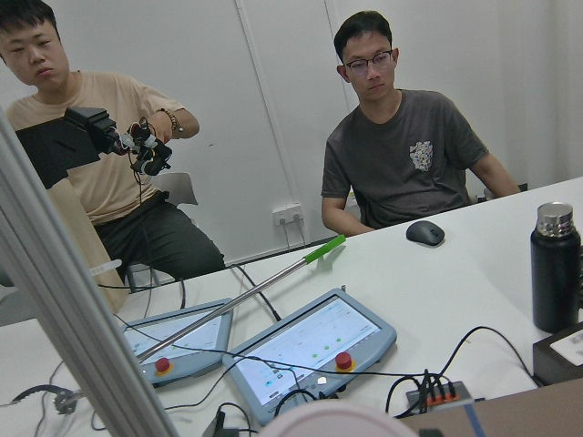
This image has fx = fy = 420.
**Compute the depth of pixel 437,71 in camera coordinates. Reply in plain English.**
Somewhere near 2.23 metres.

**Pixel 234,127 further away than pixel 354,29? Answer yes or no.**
Yes.

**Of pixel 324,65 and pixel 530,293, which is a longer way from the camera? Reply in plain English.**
My answer is pixel 324,65.

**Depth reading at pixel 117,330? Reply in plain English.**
0.47 metres or so.

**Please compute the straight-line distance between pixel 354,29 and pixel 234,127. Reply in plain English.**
It's about 1.13 metres.

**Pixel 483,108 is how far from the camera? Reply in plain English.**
Depth: 2.32 metres.

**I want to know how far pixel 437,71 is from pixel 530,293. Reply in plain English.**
The distance is about 1.71 metres.

